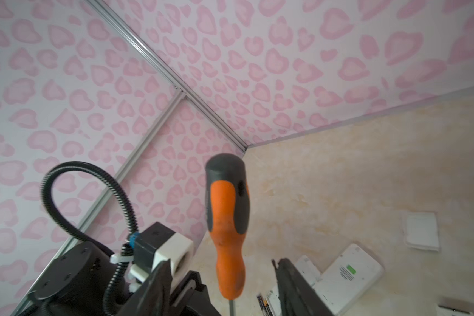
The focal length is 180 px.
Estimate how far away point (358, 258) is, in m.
0.32
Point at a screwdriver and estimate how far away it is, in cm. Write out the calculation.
Location: (227, 202)
Opposite edges: (223, 153), (235, 298)
Apparent size = sqrt((235 - 223)^2 + (298 - 153)^2) = 145 px
Actual size ≈ 9.6 cm
Depth = focal length * actual size / apparent size = 180 * 9.6 / 145 = 11.9 cm
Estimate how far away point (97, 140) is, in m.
0.66
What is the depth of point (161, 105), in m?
0.78
